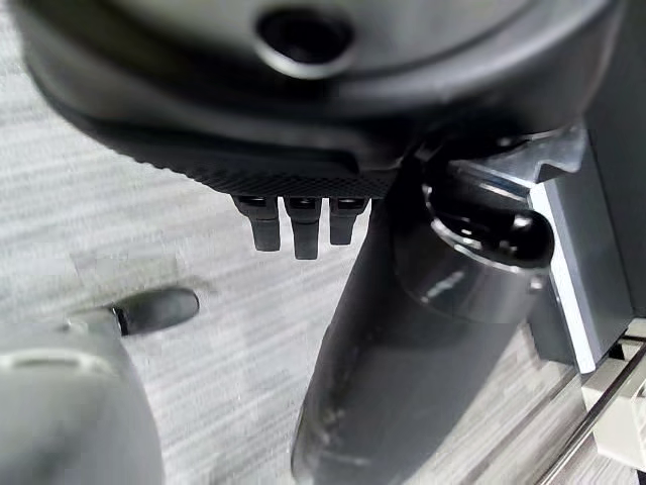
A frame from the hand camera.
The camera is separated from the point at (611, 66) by 29.4 inches.
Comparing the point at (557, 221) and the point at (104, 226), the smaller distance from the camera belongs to the point at (104, 226).
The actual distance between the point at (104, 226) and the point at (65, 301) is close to 5.1 inches.
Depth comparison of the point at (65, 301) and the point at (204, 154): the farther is the point at (65, 301).
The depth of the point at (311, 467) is 3.5 inches.
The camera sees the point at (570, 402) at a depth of 40.7 inches.
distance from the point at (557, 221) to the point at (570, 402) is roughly 26.9 inches
